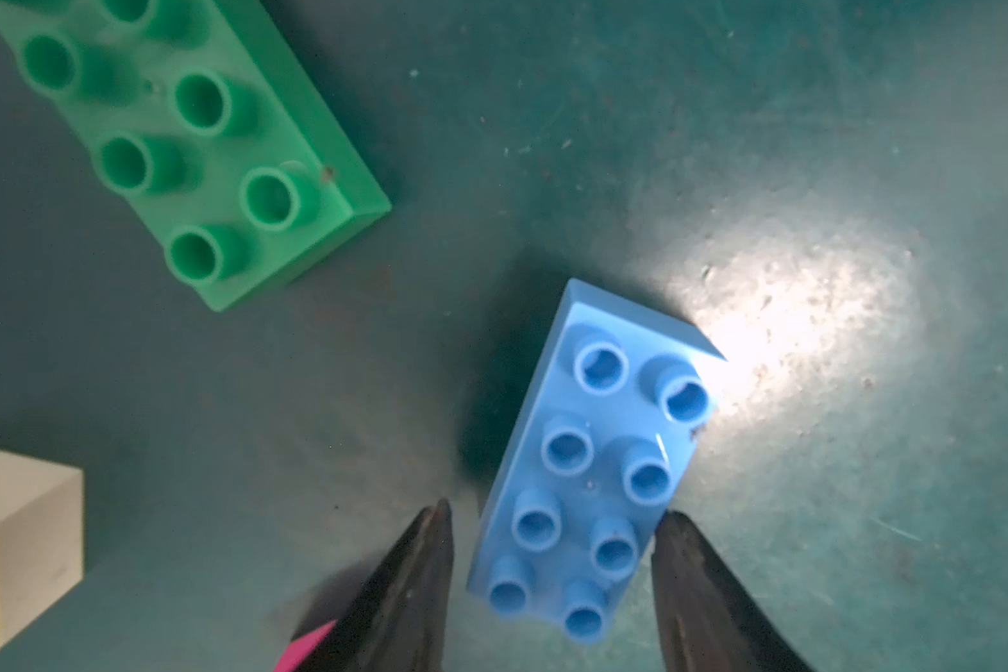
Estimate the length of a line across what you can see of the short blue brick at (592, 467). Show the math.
Actual size ≈ 3.2 cm
Endpoints: (512, 437), (671, 497)
Apparent size = √((671 - 512)² + (497 - 437)²) = 170 px
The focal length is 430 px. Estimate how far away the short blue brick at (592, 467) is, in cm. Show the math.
Distance = focal length · actual size / apparent size = 430 · 3.2 / 170 = 8.1 cm
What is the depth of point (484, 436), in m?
0.10
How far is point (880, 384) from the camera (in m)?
0.10
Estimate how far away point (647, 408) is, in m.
0.08
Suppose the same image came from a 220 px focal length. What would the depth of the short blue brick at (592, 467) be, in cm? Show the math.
Distance = focal length · actual size / apparent size = 220 · 3.2 / 170 = 4.1 cm
